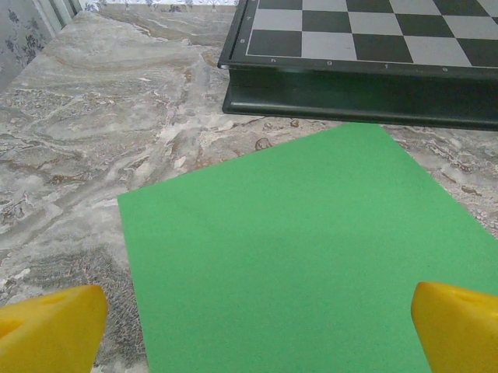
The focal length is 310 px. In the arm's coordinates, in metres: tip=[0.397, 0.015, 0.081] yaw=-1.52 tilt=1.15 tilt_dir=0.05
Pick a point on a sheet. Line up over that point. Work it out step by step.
Sheet: pixel (296, 249)
Going straight down, the gripper lands at: (256, 350)
Offset right in the image: about 0.022 m
Offset up in the image: about 0.052 m
Image right, in the arm's axes = (cos(yaw), sin(yaw)) = (cos(-1.52), sin(-1.52)) = (0.051, -0.999)
Image up, in the arm's axes = (-sin(yaw), cos(yaw)) = (0.999, 0.051)
Move = offset right * image right + offset up * image up = 0.022 * (0.051, -0.999) + 0.052 * (0.999, 0.051) = (0.053, -0.019) m
Target = tip + move = (0.397, 0.015) + (0.053, -0.019) = (0.450, -0.004) m
Distance to move = sqrt(0.053^2 + (-0.019)^2) = 0.056 m
Lined up to begin with (within 0.02 m)? 0.056 >= 0.02, so no
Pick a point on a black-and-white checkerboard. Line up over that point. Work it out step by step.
Black-and-white checkerboard: pixel (366, 47)
Going straight down, the gripper lands at: (256, 350)
Offset right in the image: about 0.082 m
Offset up in the image: about 0.197 m
Image right, in the arm's axes = (cos(yaw), sin(yaw)) = (cos(-1.52), sin(-1.52)) = (0.051, -0.999)
Image up, in the arm's axes = (-sin(yaw), cos(yaw)) = (0.999, 0.051)
Move = offset right * image right + offset up * image up = 0.082 * (0.051, -0.999) + 0.197 * (0.999, 0.051) = (0.201, -0.072) m
Target = tip + move = (0.397, 0.015) + (0.201, -0.072) = (0.598, -0.057) m
Distance to move = sqrt(0.201^2 + (-0.072)^2) = 0.214 m
Lined up to begin with (within 0.02 m)? 0.214 >= 0.02, so no
